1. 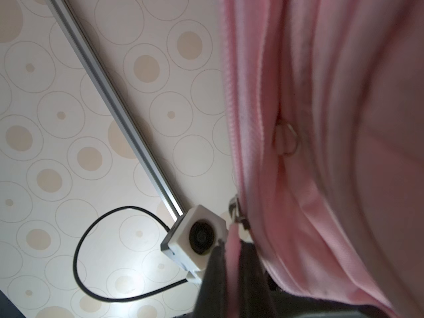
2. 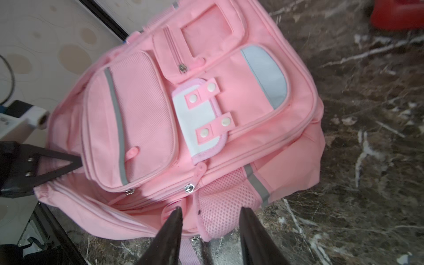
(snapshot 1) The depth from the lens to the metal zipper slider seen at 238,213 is 76 mm.
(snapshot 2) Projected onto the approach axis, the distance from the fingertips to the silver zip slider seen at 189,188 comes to 77 mm.
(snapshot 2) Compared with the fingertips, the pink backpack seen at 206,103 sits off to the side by 8 mm to the left.
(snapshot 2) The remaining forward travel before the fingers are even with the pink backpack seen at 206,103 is 143 mm.
